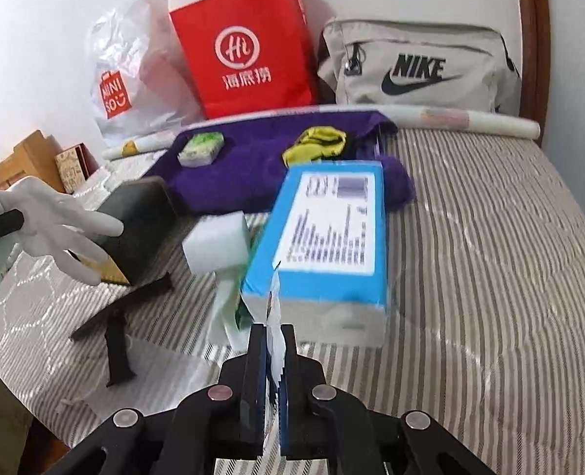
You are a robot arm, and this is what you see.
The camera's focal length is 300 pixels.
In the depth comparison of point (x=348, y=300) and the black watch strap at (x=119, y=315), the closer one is point (x=348, y=300).
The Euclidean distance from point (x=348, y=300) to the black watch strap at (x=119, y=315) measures 23cm.
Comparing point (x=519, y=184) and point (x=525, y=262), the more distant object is point (x=519, y=184).
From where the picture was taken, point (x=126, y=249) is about 28cm away.
